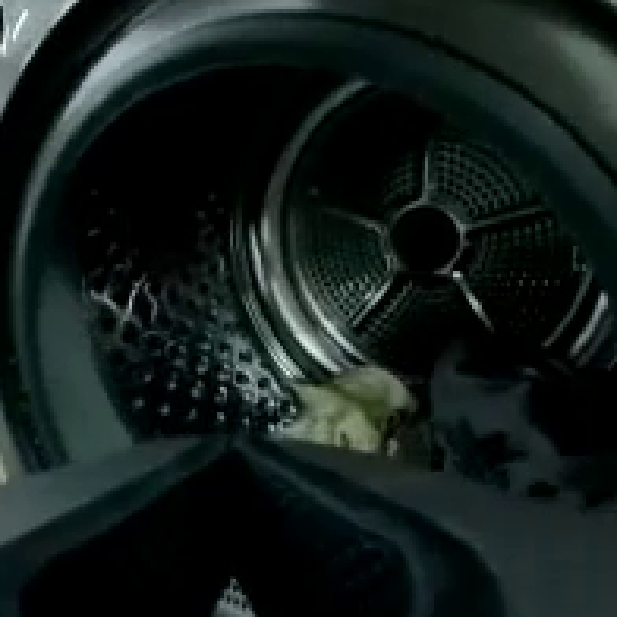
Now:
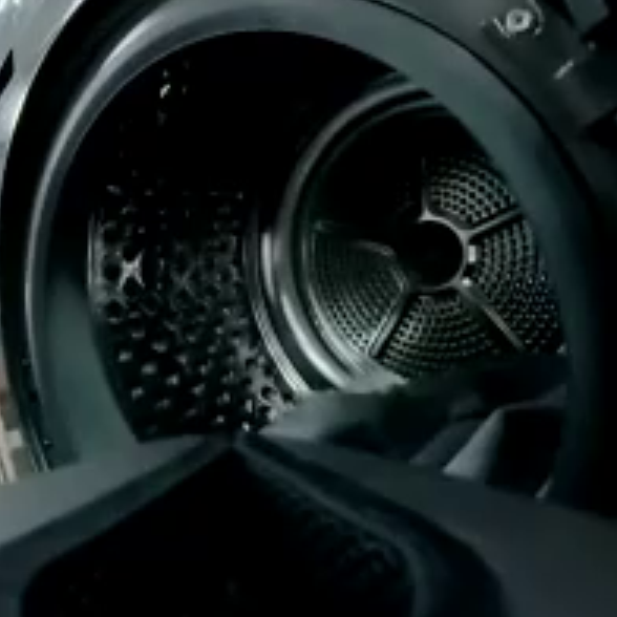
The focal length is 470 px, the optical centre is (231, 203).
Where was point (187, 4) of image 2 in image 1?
[243, 7]
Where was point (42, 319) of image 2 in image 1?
[33, 316]
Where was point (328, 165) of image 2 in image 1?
[330, 130]
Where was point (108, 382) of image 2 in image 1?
[99, 371]
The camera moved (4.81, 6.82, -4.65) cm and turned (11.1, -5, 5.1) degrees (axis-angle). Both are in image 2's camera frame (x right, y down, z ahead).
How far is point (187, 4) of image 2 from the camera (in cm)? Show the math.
In image 1: (243, 7)
Lens distortion: too large to triangulate
Depth by eye ~ 26.1 cm
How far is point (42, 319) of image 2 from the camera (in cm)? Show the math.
In image 1: (33, 316)
Lens distortion: too large to triangulate
Depth by eye ~ 38.3 cm
